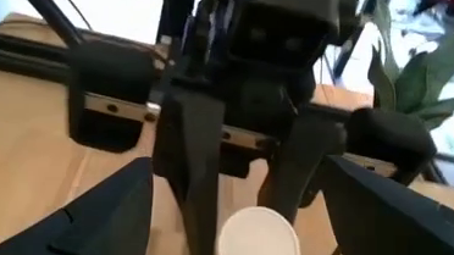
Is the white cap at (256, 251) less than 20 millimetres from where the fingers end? No
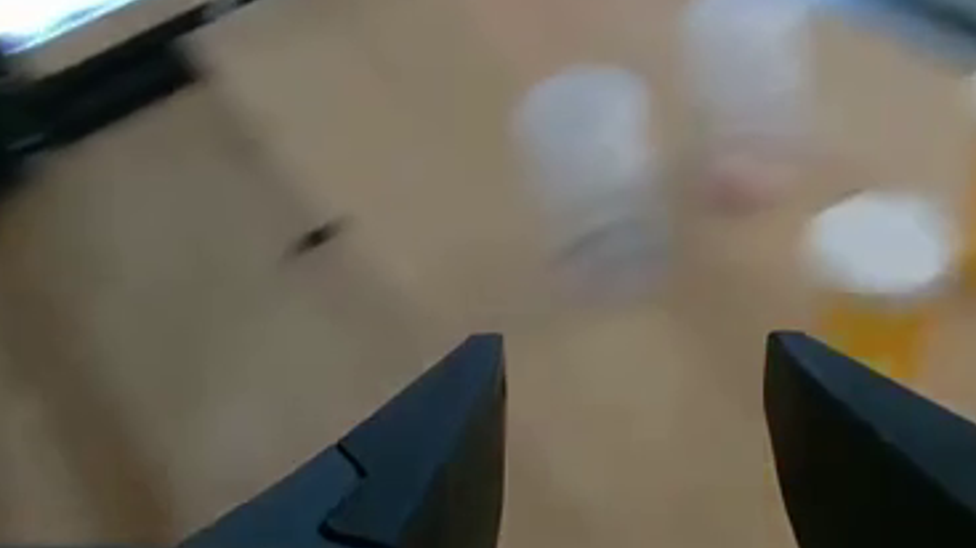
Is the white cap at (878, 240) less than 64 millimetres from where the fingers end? No
